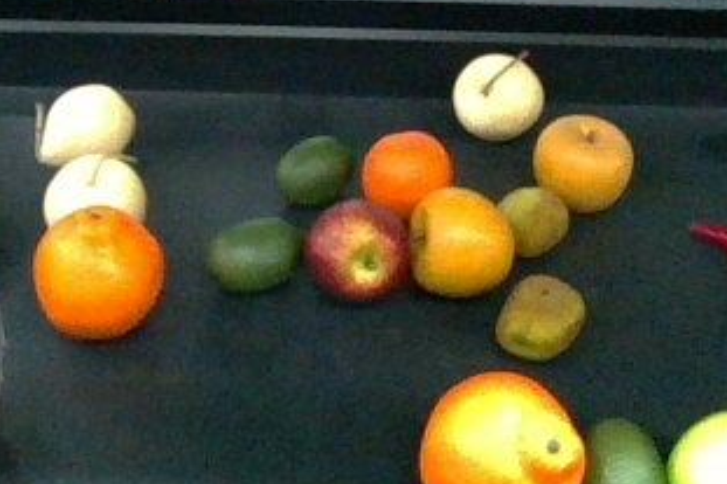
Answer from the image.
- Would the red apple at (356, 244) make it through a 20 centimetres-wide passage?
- Yep.
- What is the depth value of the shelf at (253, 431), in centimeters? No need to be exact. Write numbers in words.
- Sixty-three centimetres.
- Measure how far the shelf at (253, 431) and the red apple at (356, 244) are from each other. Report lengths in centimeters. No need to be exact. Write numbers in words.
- Sixteen centimetres.
